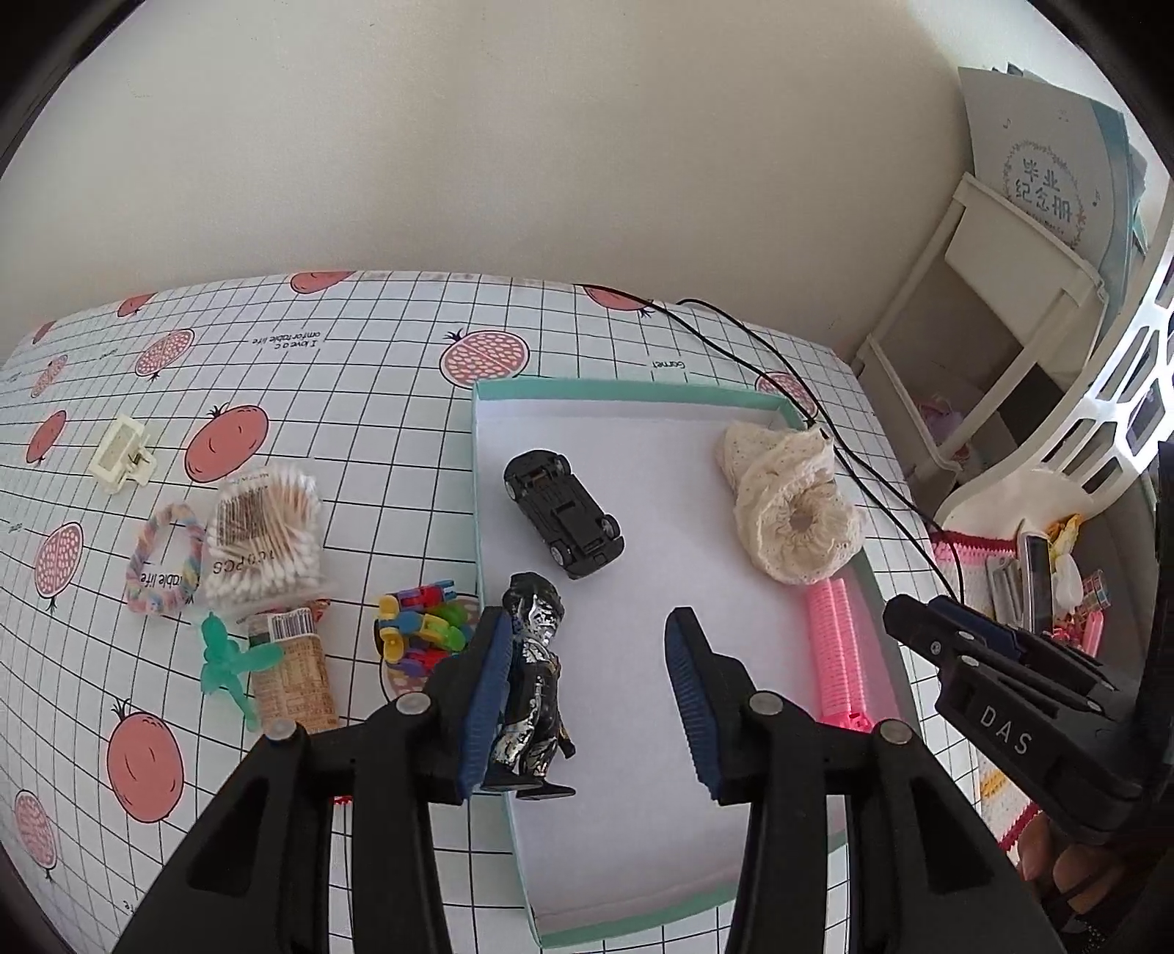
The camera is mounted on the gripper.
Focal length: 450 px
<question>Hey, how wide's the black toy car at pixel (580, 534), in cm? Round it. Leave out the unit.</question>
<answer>3</answer>
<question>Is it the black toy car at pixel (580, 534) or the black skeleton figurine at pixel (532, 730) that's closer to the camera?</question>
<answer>black skeleton figurine</answer>
